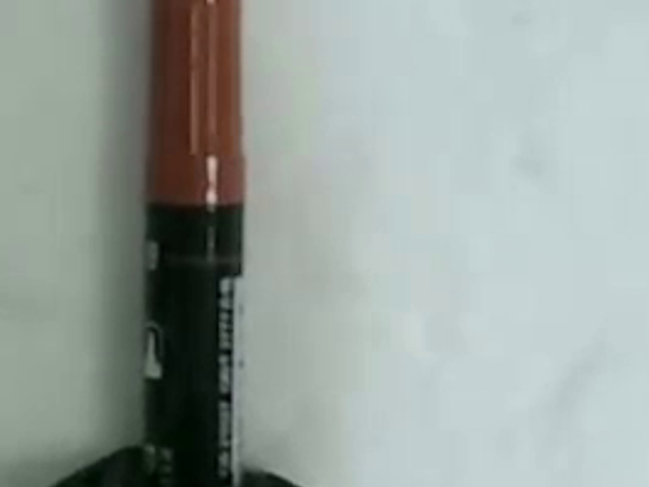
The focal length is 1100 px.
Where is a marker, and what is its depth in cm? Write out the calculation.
Pixel: (195, 97)
Opposite edges: (147, 419), (238, 419)
Apparent span = 238 - 147 = 91 px
Physical span ~ 1.0 cm
Distance from the camera = focal length * physical span / apparent span = 1100 * 1.0 / 91 = 12.1 cm
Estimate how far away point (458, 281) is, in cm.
13.4
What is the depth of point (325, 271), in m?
0.13
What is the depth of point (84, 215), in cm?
13.0
